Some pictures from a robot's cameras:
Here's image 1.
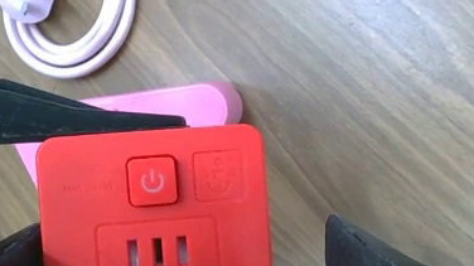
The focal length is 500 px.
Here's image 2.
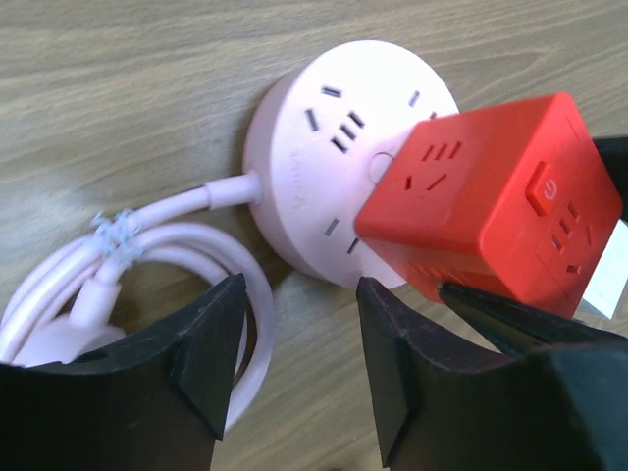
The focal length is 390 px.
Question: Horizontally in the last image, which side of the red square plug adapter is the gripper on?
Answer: left

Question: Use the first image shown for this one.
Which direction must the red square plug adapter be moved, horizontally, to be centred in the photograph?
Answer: right

